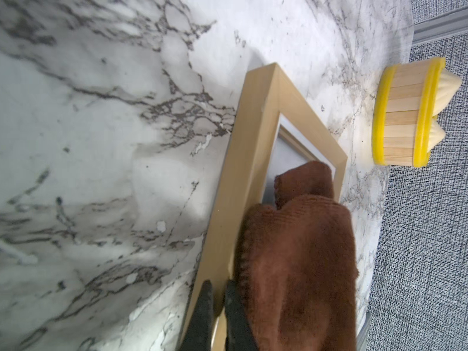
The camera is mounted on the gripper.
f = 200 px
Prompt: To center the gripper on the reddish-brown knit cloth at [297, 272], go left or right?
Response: right

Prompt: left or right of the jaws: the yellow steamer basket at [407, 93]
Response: right

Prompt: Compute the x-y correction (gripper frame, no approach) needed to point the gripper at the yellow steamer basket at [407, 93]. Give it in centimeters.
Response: right 30.4 cm; up 6.0 cm

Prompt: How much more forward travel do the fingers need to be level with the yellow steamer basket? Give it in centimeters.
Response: 26.5 cm

